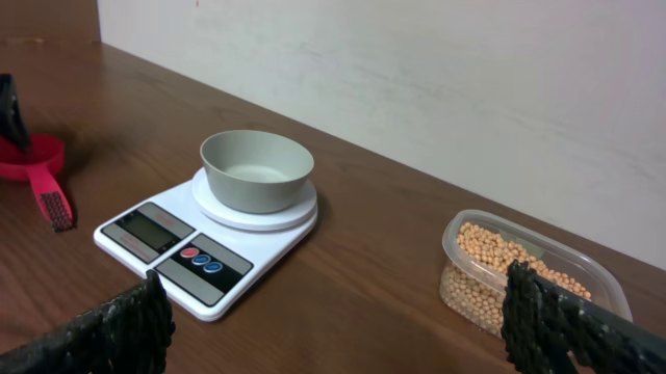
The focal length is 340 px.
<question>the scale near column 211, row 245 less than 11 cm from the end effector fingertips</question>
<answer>nope</answer>
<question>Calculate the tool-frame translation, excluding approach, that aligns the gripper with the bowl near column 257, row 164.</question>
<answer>The in-plane displacement from the gripper axis to the bowl near column 257, row 164 amounts to 9.1 cm to the left and 7.8 cm down.</answer>
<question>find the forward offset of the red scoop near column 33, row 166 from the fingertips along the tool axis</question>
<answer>To be level with the red scoop near column 33, row 166, the gripper must still advance 25.6 cm.</answer>
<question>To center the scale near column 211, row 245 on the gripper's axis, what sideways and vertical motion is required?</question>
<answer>To line the gripper up with the scale near column 211, row 245 in its own frame, it should move 11.3 cm to the left and 11.4 cm down.</answer>
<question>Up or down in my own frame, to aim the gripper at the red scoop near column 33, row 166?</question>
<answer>In the gripper's frame, the vertical direction toward the red scoop near column 33, row 166 is down.</answer>
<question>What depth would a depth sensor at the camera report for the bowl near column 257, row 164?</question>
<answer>Judging by eye, the bowl near column 257, row 164 is 41.5 cm from the camera.</answer>
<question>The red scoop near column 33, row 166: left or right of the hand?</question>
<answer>To line up with the red scoop near column 33, row 166, the gripper must shift left.</answer>
